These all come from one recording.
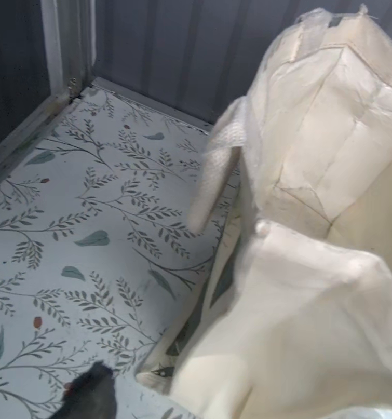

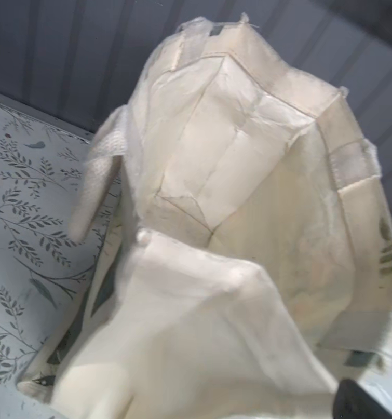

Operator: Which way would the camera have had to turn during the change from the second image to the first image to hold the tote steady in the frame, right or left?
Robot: Right
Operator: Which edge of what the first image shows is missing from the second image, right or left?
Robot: Left
